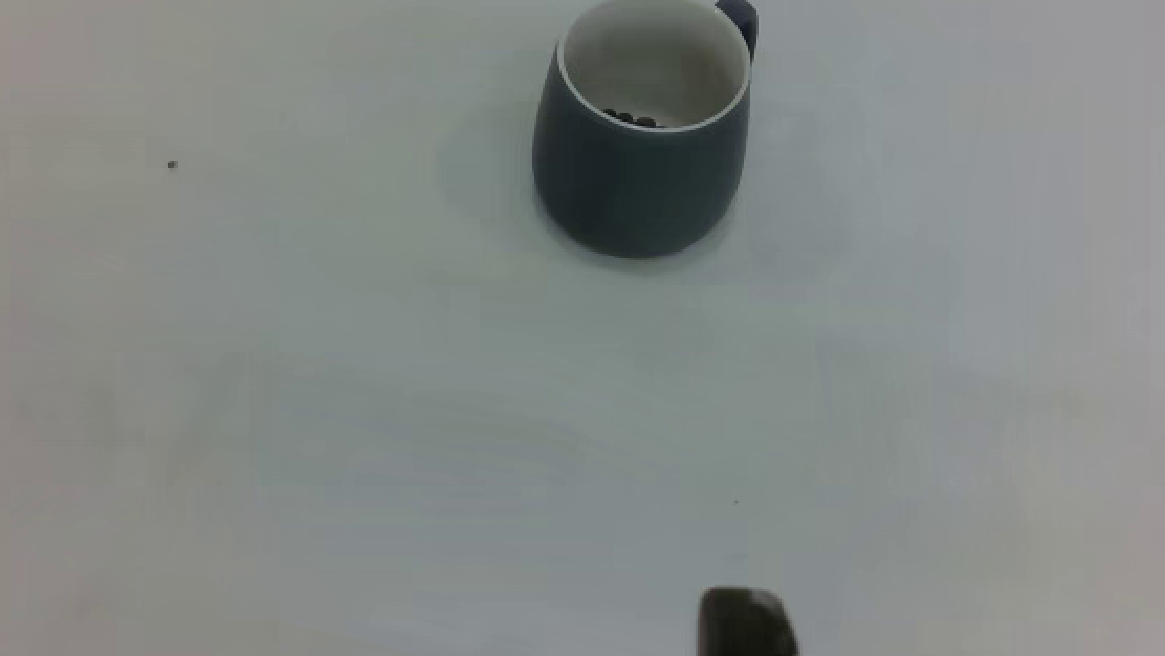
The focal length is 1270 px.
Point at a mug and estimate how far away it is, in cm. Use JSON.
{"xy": [646, 93], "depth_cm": 57.1}
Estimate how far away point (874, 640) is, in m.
0.48
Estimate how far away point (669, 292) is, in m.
0.56
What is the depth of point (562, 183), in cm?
55.0
